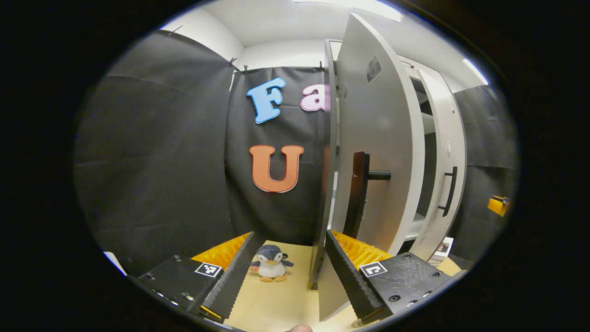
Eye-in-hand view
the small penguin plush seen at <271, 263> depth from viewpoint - 473 mm.
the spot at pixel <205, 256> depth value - 81 mm.
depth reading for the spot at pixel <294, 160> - 914 mm.
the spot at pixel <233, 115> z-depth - 873 mm.
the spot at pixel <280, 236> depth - 965 mm.
